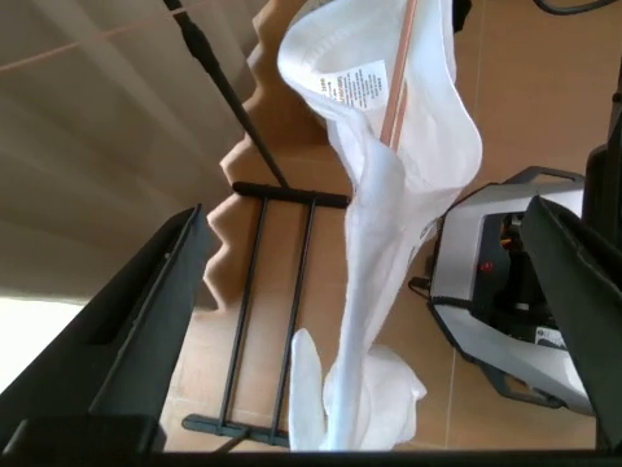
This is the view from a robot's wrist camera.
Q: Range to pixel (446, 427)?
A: 46.3 inches
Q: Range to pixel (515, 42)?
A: 56.7 inches
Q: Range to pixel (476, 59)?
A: 57.5 inches
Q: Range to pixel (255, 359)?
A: 52.1 inches
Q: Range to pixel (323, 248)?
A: 53.4 inches
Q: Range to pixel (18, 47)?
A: 24.4 inches
